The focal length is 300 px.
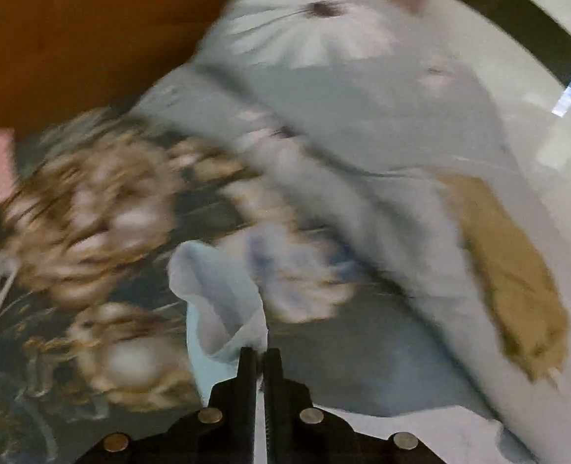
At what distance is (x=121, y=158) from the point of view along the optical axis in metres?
0.33

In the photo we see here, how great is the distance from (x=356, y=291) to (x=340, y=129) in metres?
0.19

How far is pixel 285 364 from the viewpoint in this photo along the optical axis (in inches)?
10.18

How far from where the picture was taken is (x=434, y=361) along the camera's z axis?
318 mm

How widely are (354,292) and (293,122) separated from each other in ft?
0.72

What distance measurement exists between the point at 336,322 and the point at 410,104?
1.076 feet

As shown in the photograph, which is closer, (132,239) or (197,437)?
(197,437)

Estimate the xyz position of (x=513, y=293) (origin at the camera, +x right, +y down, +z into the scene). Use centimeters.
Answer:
(34.3, 7.6, 34.7)

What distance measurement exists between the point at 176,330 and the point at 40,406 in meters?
0.14

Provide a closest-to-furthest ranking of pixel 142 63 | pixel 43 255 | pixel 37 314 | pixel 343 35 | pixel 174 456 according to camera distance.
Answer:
pixel 174 456 < pixel 37 314 < pixel 43 255 < pixel 343 35 < pixel 142 63

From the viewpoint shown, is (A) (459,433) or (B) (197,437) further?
(A) (459,433)

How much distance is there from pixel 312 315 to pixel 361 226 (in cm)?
12.3

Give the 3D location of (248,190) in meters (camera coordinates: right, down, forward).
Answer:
(-0.046, -0.052, 0.375)

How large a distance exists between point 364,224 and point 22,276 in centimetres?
37.5

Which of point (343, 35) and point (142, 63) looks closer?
point (343, 35)

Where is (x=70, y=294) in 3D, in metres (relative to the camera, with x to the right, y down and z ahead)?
(-0.193, 0.051, 0.216)

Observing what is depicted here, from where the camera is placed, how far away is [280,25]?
0.32 meters

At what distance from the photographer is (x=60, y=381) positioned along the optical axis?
6.64 inches

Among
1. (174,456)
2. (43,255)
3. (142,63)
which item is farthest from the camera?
(142,63)

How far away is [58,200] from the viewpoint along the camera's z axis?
0.865 feet

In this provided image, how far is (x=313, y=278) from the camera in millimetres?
331

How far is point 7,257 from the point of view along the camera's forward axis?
0.20 meters

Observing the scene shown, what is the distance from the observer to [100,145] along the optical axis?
1.093 feet
